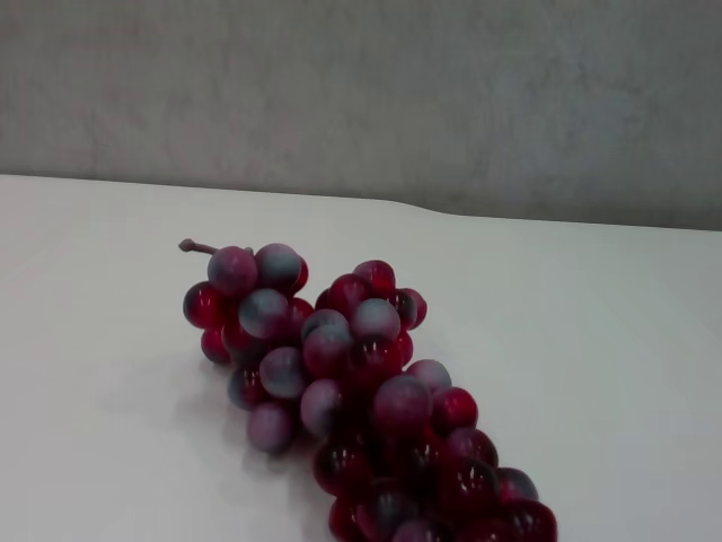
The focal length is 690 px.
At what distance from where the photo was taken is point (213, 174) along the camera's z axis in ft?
1.691

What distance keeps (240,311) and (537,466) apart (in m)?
0.121

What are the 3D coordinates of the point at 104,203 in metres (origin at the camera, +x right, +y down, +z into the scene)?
(-0.165, -0.047, 0.459)

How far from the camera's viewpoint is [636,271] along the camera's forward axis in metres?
0.428

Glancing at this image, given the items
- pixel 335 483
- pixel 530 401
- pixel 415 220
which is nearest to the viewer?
pixel 335 483

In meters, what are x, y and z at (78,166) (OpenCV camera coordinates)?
(-0.201, -0.079, 0.507)

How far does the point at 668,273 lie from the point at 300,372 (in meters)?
0.297

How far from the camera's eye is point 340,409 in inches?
8.11

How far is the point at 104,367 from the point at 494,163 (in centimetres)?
33.9

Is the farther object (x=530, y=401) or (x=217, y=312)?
(x=530, y=401)

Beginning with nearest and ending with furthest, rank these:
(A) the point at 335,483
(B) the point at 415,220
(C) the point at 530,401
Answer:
1. (A) the point at 335,483
2. (C) the point at 530,401
3. (B) the point at 415,220

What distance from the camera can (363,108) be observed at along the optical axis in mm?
497

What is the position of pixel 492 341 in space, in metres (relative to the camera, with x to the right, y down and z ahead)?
(0.067, 0.033, 0.333)

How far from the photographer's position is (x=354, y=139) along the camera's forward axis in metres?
0.508

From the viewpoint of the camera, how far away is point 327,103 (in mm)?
494

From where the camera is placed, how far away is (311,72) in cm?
48.3

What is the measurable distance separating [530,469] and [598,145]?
339mm

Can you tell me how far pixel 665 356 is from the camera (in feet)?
1.095

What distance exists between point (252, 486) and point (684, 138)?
0.439 meters

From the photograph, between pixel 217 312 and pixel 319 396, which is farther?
pixel 217 312

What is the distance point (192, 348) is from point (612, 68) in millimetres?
363

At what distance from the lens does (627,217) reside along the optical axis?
0.549m

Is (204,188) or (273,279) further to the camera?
(204,188)
